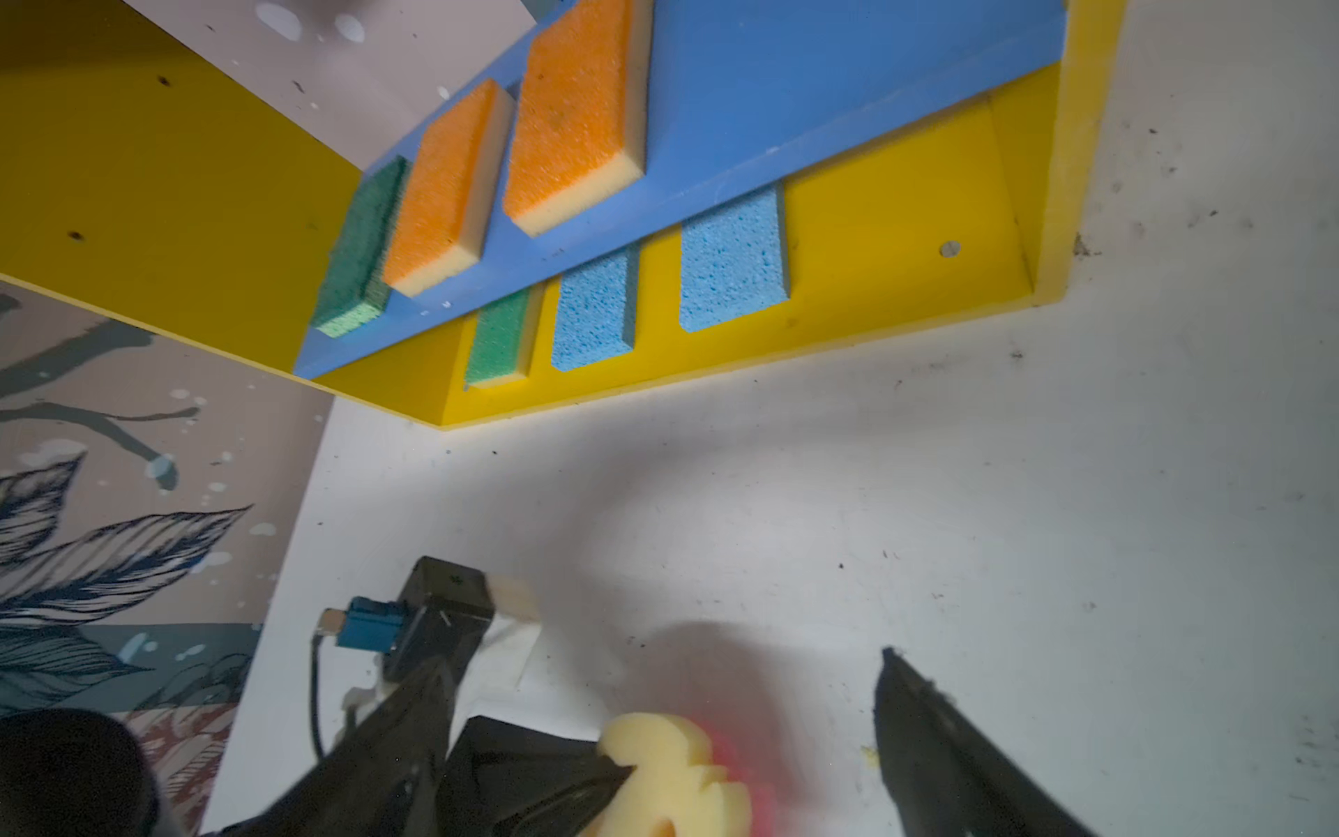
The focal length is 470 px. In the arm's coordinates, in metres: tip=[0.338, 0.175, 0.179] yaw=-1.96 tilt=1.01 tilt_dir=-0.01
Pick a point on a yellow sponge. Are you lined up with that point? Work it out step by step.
Yellow sponge: at (676, 797)
Where the gripper would land if it went straight down: (845, 660)
Offset right in the image ≈ -0.062 m
Offset up in the image ≈ -0.046 m
Image right, in the arm's axes = (cos(yaw), sin(yaw)) = (cos(-1.96), sin(-1.96)) = (-0.379, -0.925)
Image up, in the arm's axes = (-sin(yaw), cos(yaw)) = (0.925, -0.379)
Move = offset right · image right + offset up · image up = -0.062 · (-0.379, -0.925) + (-0.046) · (0.925, -0.379) = (-0.019, 0.075) m
Goal = tip + move = (0.338, 0.175) + (-0.019, 0.075) = (0.319, 0.250) m
Distance to move = √((-0.019)² + 0.075²) = 0.077 m
Lined up (within 0.02 m)? 0.077 ≥ 0.02, so no
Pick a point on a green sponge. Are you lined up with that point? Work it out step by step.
Green sponge: at (351, 300)
Where the gripper would land if it went straight down: (845, 660)
Offset right in the image ≈ -0.246 m
Offset up in the image ≈ 0.200 m
Image right, in the arm's axes = (cos(yaw), sin(yaw)) = (cos(-1.96), sin(-1.96)) = (-0.379, -0.925)
Image up, in the arm's axes = (-sin(yaw), cos(yaw)) = (0.925, -0.379)
Move = offset right · image right + offset up · image up = -0.246 · (-0.379, -0.925) + 0.200 · (0.925, -0.379) = (0.278, 0.152) m
Goal = tip + move = (0.338, 0.175) + (0.278, 0.152) = (0.616, 0.327) m
Distance to move = √(0.278² + 0.152²) = 0.317 m
Lined up (within 0.02 m)? 0.317 ≥ 0.02, so no
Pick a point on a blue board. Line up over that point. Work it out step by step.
Blue board: at (783, 82)
Where the gripper would land if it went straight down: (845, 660)
Offset right in the image ≈ 0.039 m, ignoring height (the point only appears left of the landing spot because of the viewpoint)
Offset up in the image ≈ 0.181 m
Image right, in the arm's axes = (cos(yaw), sin(yaw)) = (cos(-1.96), sin(-1.96)) = (-0.379, -0.925)
Image up, in the arm's axes = (-sin(yaw), cos(yaw)) = (0.925, -0.379)
Move = offset right · image right + offset up · image up = 0.039 · (-0.379, -0.925) + 0.181 · (0.925, -0.379) = (0.153, -0.105) m
Goal = tip + move = (0.338, 0.175) + (0.153, -0.105) = (0.491, 0.070) m
Distance to move = √(0.153² + (-0.105)²) = 0.186 m
Lined up before moving (within 0.02 m)? 0.186 ≥ 0.02, so no
